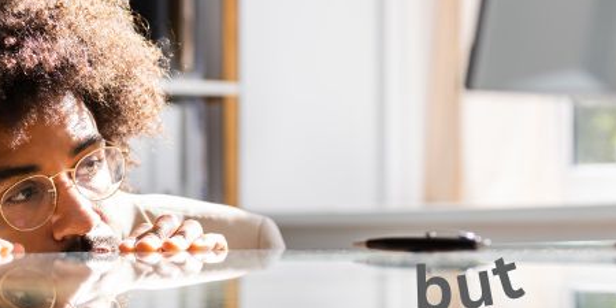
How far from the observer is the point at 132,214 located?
1490 millimetres

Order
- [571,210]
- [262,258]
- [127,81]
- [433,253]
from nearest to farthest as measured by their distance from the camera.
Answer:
[262,258] → [433,253] → [127,81] → [571,210]

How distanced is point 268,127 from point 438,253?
2.60m

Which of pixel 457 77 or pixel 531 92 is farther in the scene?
pixel 457 77

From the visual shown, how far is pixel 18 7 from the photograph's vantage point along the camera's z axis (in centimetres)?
149

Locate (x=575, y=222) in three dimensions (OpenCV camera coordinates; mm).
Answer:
(514, 131, 2279)

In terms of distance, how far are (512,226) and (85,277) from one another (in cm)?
205

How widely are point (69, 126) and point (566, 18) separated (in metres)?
0.58

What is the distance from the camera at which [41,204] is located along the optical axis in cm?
125

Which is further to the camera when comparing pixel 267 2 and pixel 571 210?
pixel 267 2

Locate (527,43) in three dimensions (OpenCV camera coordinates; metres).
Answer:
(0.20, -0.10, 1.10)

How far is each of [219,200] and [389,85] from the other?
685 mm

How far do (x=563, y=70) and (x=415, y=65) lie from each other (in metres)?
2.34

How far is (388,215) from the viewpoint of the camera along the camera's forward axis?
2.46 metres

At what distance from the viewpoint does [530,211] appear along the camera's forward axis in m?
2.32

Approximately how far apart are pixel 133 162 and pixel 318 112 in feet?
5.63

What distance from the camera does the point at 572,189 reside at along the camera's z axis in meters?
3.30

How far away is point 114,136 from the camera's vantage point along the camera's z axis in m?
1.58

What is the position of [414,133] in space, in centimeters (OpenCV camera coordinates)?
(31, -6, 344)

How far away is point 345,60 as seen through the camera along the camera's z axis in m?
3.38

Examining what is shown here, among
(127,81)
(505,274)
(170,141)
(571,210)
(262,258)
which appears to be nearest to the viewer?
(505,274)

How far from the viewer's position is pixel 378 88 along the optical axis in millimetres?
3433

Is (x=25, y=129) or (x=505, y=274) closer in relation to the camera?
(x=505, y=274)
